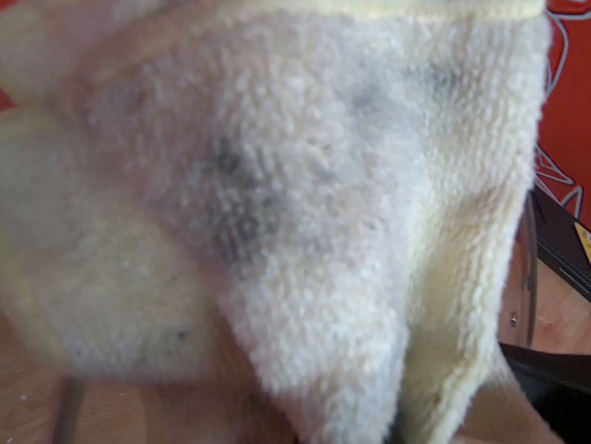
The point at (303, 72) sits 2.1 inches from the camera.
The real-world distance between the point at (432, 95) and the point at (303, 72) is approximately 1.0 inches.
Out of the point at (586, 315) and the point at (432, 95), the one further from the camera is the point at (586, 315).
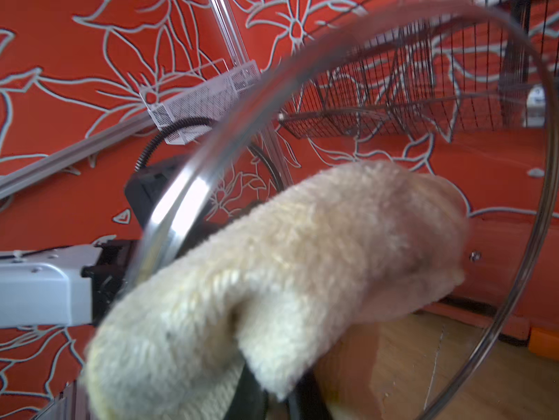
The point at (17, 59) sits 17.2 inches from the camera.
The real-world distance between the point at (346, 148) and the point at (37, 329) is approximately 32.6 inches.
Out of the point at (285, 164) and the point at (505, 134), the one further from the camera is the point at (285, 164).
